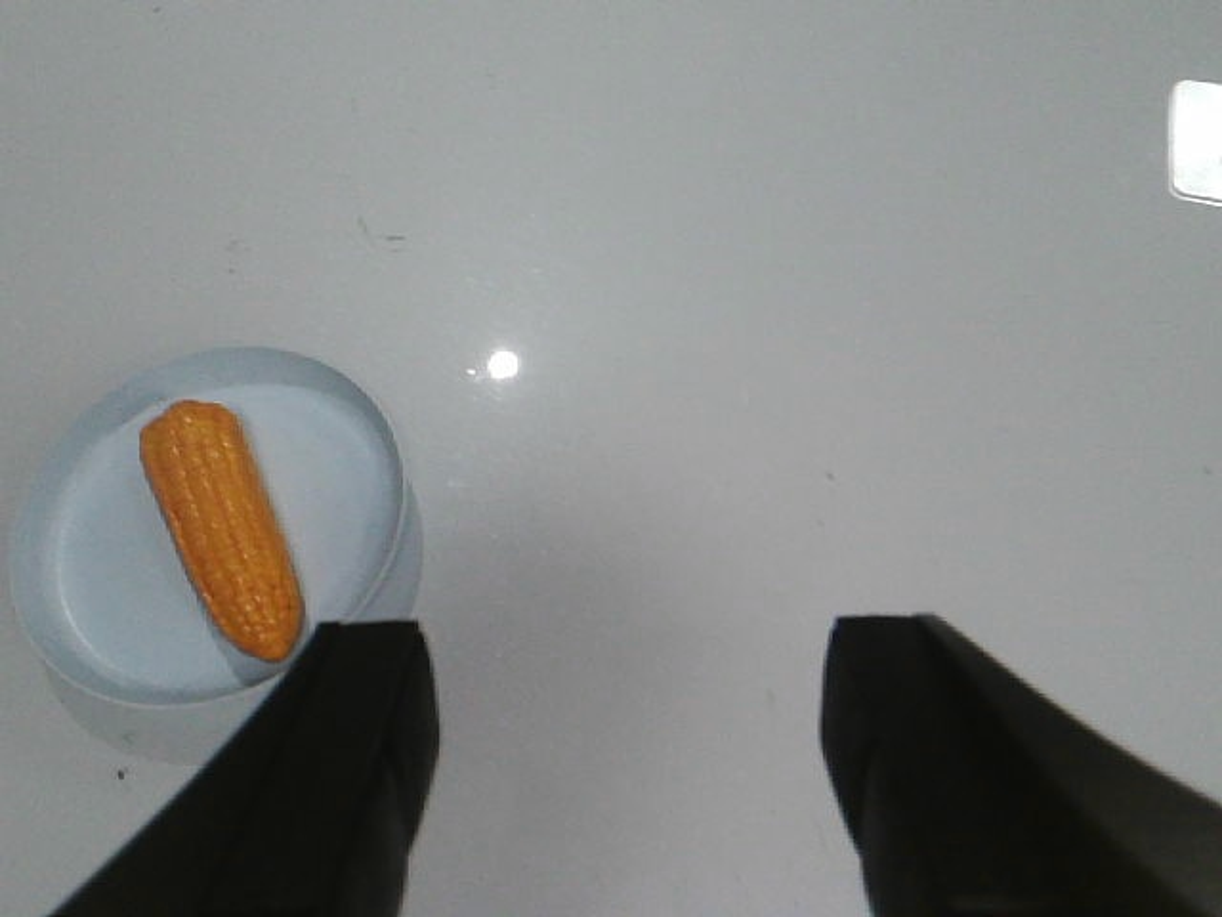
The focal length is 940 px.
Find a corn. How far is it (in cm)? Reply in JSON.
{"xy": [201, 469], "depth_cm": 43.0}
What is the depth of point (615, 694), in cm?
42.4
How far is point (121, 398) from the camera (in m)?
0.478
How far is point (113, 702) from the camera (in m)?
0.413
